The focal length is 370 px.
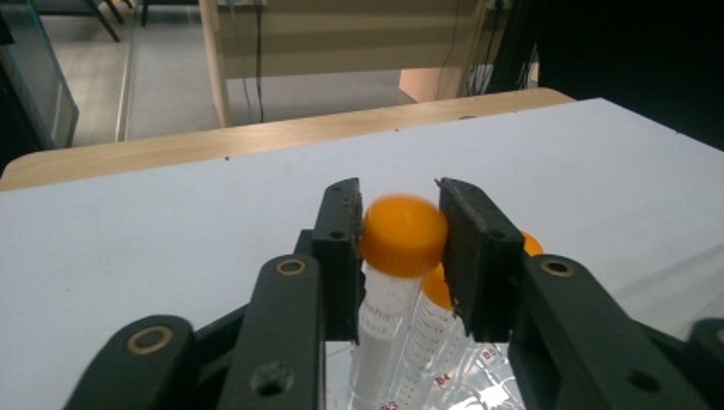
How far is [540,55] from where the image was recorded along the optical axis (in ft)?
4.741

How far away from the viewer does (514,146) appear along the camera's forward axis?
44.9 centimetres

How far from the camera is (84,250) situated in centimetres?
26.1

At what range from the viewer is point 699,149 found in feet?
1.590

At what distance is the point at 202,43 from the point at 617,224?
326.7 centimetres

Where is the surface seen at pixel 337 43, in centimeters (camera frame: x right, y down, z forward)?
(-10.1, -66.7, 153.1)

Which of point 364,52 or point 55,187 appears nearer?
point 55,187

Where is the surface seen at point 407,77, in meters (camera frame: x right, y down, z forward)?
(0.285, -0.794, 2.313)

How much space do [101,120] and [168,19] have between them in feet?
7.031

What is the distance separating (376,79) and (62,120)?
175.5 centimetres

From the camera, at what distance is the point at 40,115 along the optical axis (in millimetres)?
1205

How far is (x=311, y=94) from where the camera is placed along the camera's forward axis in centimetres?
222.0

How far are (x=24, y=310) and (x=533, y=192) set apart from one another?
412mm

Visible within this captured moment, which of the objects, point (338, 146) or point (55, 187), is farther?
point (338, 146)

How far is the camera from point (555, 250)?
0.306 metres

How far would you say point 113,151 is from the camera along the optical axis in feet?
1.307
